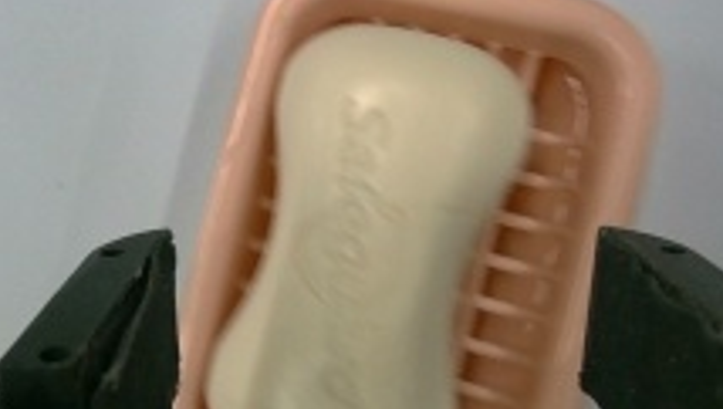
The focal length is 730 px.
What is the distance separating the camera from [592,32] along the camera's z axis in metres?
0.16

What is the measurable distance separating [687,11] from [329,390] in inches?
4.87

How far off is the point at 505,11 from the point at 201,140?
0.08m

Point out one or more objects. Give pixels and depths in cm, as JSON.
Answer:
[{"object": "soap", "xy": [363, 265], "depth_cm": 14.3}, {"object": "pink dish", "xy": [603, 106], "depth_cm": 16.5}]

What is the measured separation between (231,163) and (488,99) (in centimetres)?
5.9

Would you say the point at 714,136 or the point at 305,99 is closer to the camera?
the point at 305,99

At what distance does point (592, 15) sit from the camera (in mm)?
159

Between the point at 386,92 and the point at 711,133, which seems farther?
the point at 711,133

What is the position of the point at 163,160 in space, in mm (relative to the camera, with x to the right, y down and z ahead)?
(-53, -12, 192)

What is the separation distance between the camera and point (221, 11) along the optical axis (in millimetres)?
192

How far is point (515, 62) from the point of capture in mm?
169

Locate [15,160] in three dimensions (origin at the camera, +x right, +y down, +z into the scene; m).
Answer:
(-0.096, -0.012, 0.197)

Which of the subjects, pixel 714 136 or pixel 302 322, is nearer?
pixel 302 322

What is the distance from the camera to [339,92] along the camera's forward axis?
0.481 ft

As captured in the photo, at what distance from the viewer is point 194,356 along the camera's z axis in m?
0.16

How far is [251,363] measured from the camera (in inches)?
5.70

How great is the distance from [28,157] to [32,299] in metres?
0.04

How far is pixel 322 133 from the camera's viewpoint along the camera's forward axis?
0.15 m
